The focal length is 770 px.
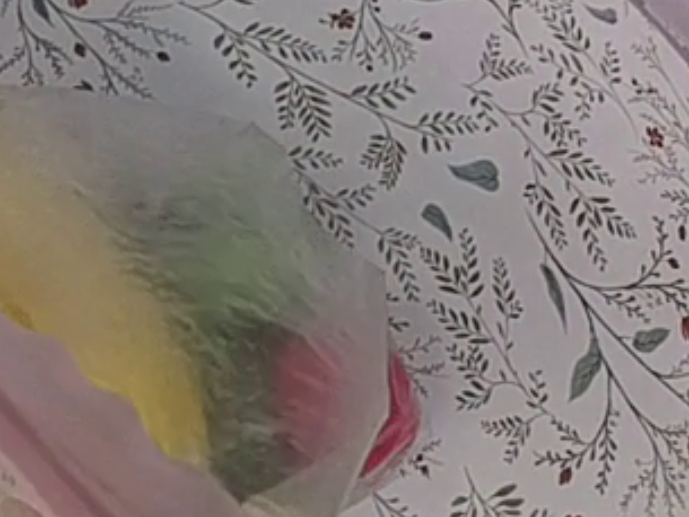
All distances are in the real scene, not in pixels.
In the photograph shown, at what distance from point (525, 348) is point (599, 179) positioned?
121mm

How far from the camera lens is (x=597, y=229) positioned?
0.449m

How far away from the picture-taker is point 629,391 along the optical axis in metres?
0.433

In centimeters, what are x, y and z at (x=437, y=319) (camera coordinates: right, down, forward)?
(4.9, 3.2, 40.6)

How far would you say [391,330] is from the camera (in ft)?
1.300

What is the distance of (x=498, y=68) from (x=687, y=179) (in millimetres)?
154

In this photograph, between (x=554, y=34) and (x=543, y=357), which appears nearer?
(x=543, y=357)

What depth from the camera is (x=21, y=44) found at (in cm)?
36.7

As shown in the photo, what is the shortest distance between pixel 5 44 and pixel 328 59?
177mm

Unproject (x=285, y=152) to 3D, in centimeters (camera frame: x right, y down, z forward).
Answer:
(-3.1, -5.5, 39.9)

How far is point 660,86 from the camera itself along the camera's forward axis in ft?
1.614

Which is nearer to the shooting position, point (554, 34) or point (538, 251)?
point (538, 251)

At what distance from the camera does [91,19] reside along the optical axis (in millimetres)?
382

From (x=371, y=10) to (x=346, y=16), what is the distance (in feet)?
0.056

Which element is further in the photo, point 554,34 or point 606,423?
point 554,34

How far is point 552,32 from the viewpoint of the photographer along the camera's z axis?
0.472m

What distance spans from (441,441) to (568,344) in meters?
0.096

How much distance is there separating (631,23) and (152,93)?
33.1 cm

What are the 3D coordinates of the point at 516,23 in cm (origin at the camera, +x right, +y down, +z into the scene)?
(11.0, -14.8, 46.4)

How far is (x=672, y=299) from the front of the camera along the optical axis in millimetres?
457

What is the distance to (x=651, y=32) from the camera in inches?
19.74
